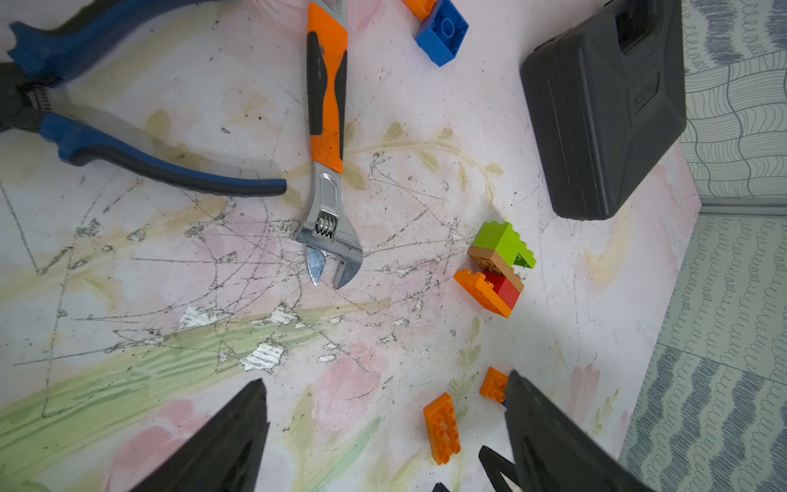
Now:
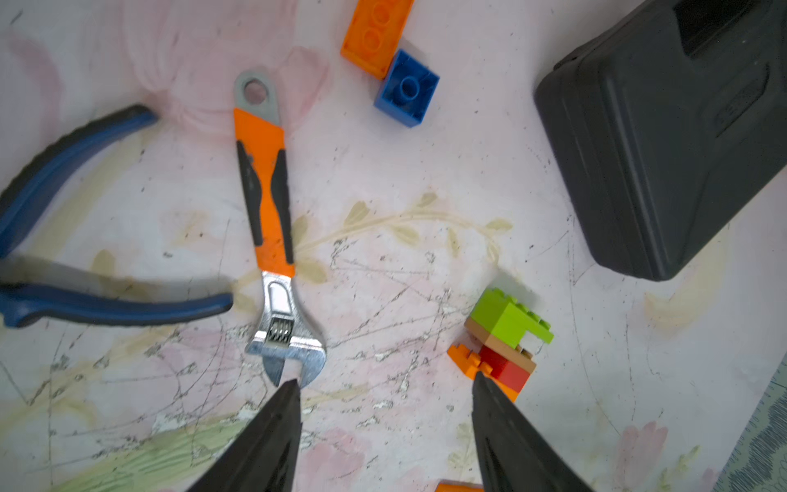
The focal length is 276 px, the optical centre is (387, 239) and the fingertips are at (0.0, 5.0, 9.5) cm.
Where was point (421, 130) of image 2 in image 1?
[445, 73]
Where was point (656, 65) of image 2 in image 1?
[606, 49]
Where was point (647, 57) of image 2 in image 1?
[602, 41]
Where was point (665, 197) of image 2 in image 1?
[610, 148]
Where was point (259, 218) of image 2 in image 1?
[322, 108]
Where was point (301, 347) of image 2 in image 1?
[344, 243]
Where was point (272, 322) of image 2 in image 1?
[319, 216]
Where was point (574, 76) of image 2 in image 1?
[555, 47]
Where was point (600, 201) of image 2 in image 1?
[566, 154]
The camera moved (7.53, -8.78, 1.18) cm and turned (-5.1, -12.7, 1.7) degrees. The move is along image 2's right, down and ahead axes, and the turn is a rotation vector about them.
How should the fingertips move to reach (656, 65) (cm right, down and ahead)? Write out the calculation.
Match in image 1: (606, 49)
Lens distortion: small
Without the rotation = (606, 49) rotated by (5.1, 12.7, -1.7) degrees = (748, -57)
Shift in y = -57 - 65 = -122 px
Pixels from centre = -57 - 239 = -296 px
Depth = (focal length * move down - pixels from centre * move ahead) / shift = (276 * (-8.78) - (-296) * 1.18) / (-122) = (-2423.28 - (-349.28)) / (-122) = -2074 / (-122) = 17.0 cm
Right of the camera ~ 16.6 cm
Down from the camera ~ -10.1 cm
From the fingertips = (right, down, depth) - fingertips = (16.6, -10.1, 17.0) - (0.0, 5.0, 9.5) = (16.6, -15.1, 7.5) cm
Between the fingers? no
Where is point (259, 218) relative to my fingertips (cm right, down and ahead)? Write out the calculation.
Match in image 1: (322, 108)
Lens distortion: small
Without the rotation = (322, 108) rotated by (5.1, 12.7, -1.7) degrees = (379, 82)
Shift in y = 82 - 218 = -136 px
Pixels from centre = 82 - 239 = -157 px
Depth = (focal length * move down - pixels from centre * move ahead) / shift = (276 * (-8.78) - (-157) * 1.18) / (-136) = (-2423.28 - (-185.26)) / (-136) = -2238.02 / (-136) = 16.5 cm
Right of the camera = (x - centre x) * depth / focal length = (259 - 387) * 16.5 / 276 = -7.7 cm
Down from the camera = (y - centre y) * depth / focal length = (218 - 239) * 16.5 / 276 = -1.3 cm
From the fingertips = (right, down, depth) - fingertips = (-7.7, -1.3, 16.5) - (0.0, 5.0, 9.5) = (-7.7, -6.3, 7.0) cm
Between the fingers? no
